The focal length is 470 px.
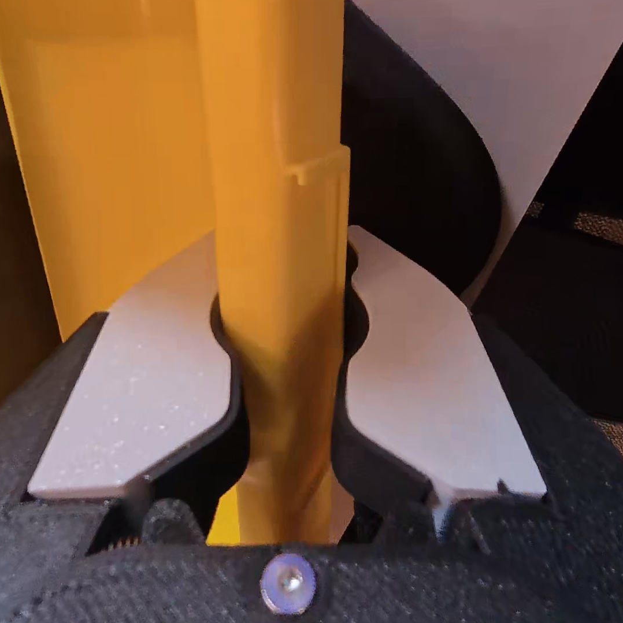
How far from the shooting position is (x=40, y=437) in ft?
0.229

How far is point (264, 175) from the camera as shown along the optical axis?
7.2 cm

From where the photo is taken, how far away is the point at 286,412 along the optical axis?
3.70 inches

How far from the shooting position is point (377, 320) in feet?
0.309

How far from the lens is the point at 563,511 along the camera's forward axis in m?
0.065

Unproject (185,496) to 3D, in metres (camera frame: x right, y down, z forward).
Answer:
(-0.019, 0.027, 0.072)

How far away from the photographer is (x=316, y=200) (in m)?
0.081

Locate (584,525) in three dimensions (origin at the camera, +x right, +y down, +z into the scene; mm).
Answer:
(34, 27, 64)

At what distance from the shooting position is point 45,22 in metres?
0.129

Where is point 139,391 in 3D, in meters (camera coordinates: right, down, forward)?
(-0.029, 0.013, 0.077)

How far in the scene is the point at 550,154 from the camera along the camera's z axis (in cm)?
14.5

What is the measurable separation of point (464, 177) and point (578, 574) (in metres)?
0.110

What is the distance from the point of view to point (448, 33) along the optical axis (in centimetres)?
13.7
